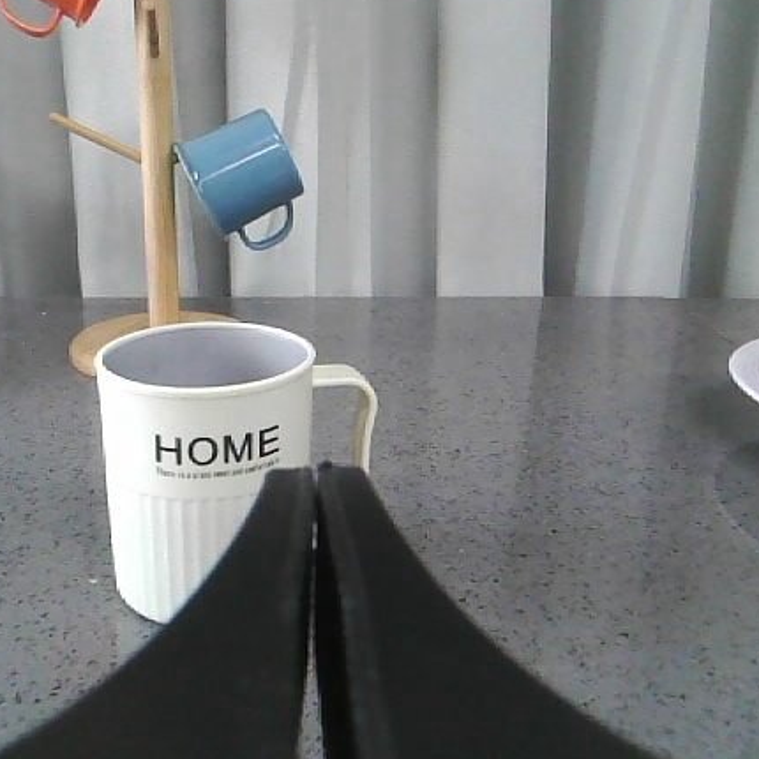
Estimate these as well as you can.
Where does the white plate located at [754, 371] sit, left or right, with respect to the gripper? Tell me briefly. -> Right, I think.
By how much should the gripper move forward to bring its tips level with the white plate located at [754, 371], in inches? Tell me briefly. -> Looks like 13.5 in.
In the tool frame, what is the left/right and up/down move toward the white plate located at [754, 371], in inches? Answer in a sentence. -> It's 9.6 in right and 5.0 in down.
